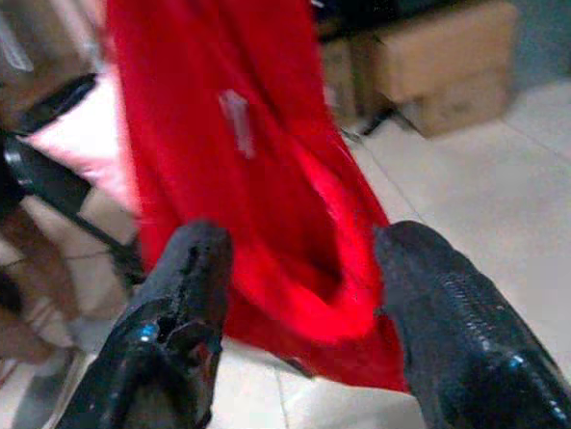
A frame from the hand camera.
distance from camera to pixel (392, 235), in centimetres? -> The depth is 9.1cm.
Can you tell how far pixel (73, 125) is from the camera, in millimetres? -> The depth is 707mm.
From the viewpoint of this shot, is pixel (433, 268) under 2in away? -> No.
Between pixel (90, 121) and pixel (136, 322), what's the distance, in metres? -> roughly 0.760m
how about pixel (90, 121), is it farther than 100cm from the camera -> No.
